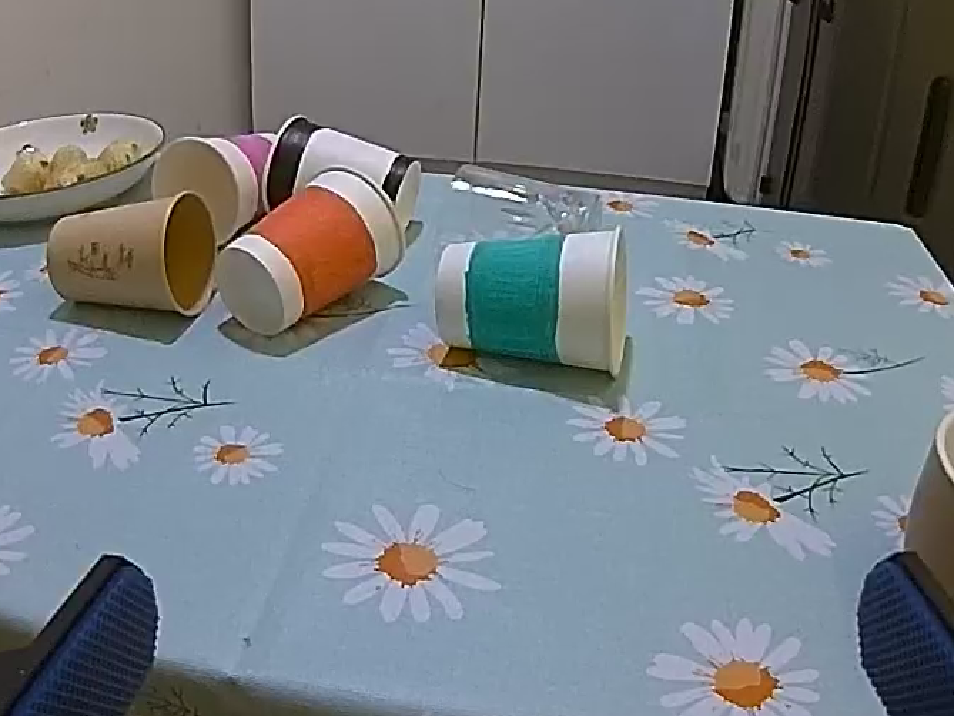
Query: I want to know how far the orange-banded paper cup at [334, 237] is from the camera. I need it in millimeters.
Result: Relative to the camera, the orange-banded paper cup at [334, 237] sits at a depth of 466mm.
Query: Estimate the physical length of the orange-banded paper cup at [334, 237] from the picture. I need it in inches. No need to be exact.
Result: Based on the photo, the length of the orange-banded paper cup at [334, 237] is estimated at 4in.
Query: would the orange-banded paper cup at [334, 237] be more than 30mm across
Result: yes
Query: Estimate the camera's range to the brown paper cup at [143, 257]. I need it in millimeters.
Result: From the viewpoint of this photo, the brown paper cup at [143, 257] is 441mm away.
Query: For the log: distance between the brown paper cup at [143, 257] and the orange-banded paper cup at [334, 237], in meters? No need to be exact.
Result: A straight line from the brown paper cup at [143, 257] to the orange-banded paper cup at [334, 237] would be 0.11m long.
